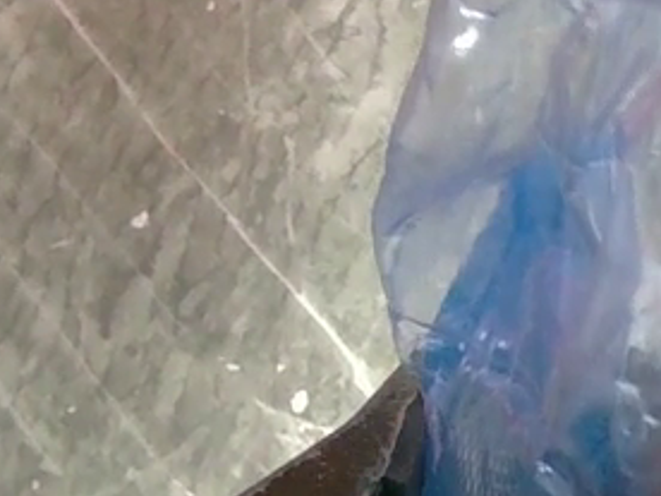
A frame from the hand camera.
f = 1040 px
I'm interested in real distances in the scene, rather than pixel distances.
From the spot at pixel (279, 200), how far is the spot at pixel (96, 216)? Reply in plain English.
Best guess: 6.9 cm.
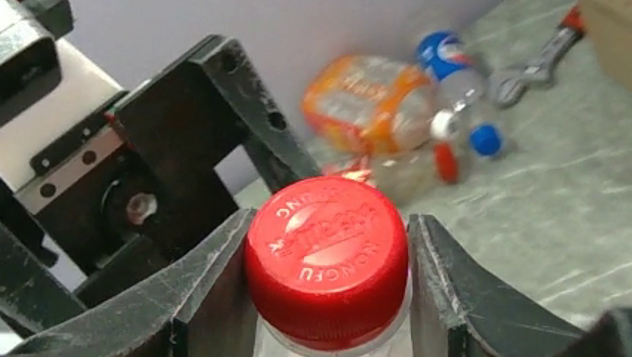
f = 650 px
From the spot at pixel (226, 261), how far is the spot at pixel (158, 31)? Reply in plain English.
Best guess: 62.1 cm.
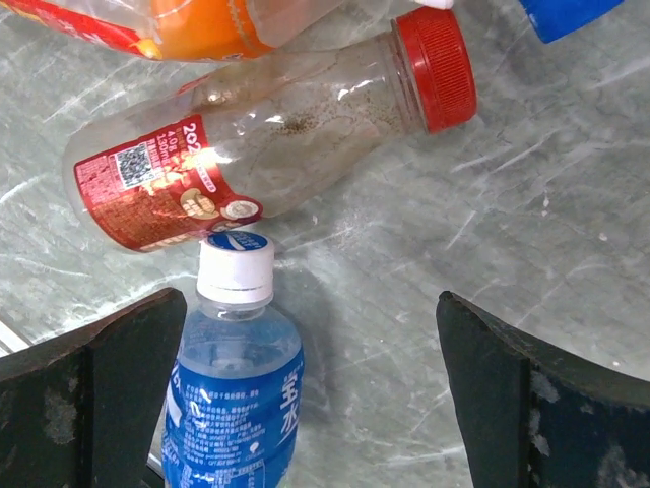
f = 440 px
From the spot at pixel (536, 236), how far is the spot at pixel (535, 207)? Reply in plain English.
Best guess: 1.2 cm.
